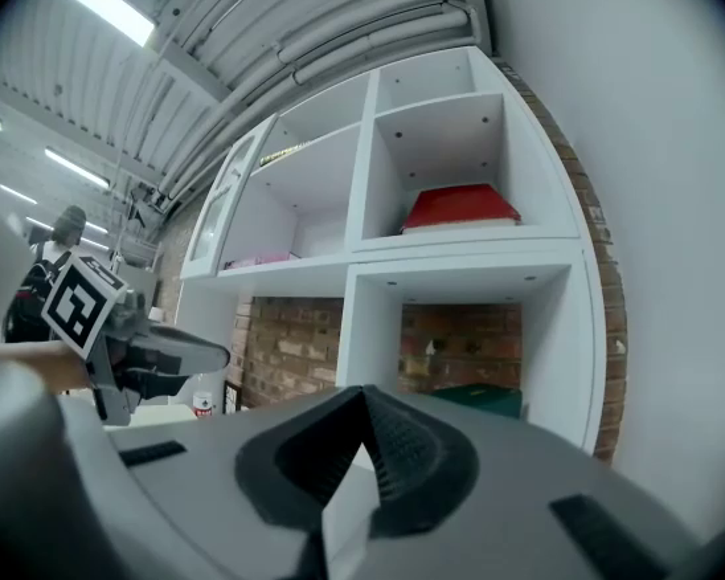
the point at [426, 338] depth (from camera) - 500 mm
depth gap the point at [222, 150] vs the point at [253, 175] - 949 mm
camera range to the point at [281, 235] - 658 mm
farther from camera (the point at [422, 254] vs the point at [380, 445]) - The point at [422, 254]
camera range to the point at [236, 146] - 682 mm
